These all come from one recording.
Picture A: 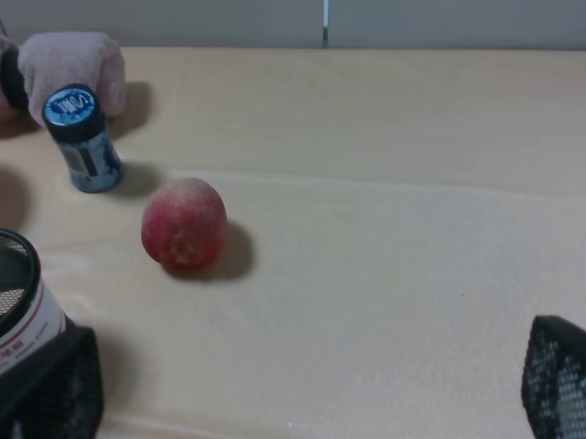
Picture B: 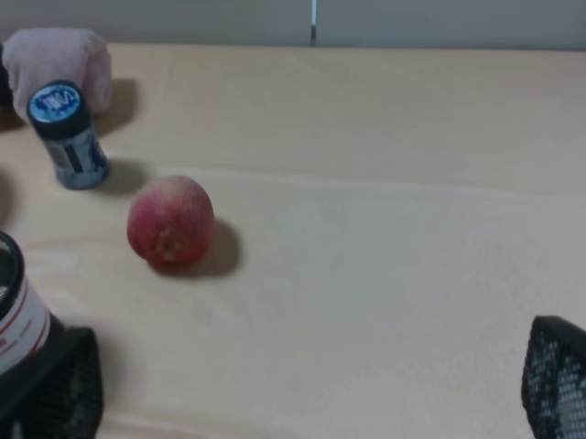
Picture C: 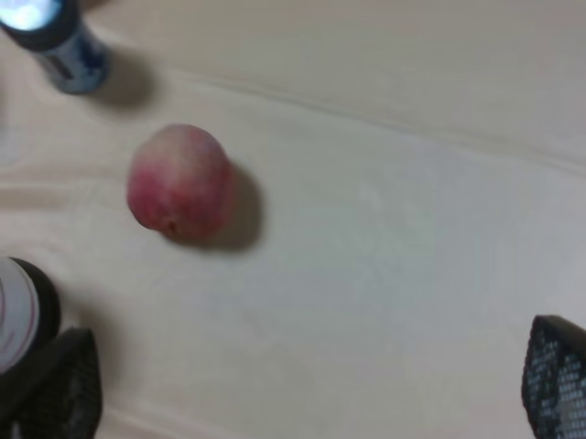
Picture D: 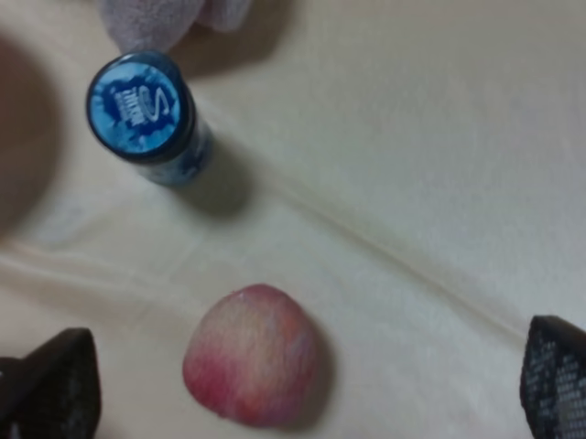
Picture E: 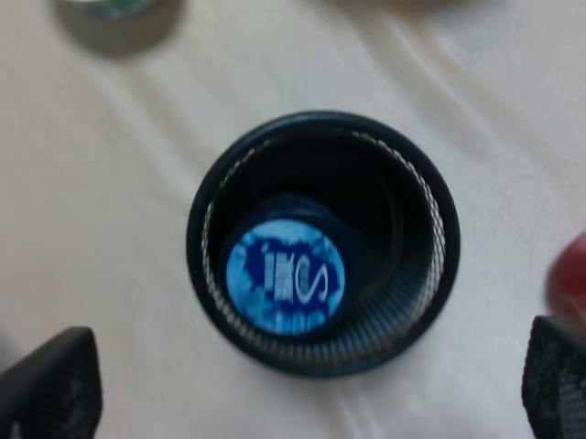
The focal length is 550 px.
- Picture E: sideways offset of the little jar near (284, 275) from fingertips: 0.7 cm left
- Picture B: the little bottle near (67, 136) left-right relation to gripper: left
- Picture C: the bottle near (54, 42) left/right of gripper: left
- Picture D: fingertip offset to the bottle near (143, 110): 7.1 cm left, then 2.5 cm up, then 15.4 cm forward
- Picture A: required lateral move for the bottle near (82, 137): left
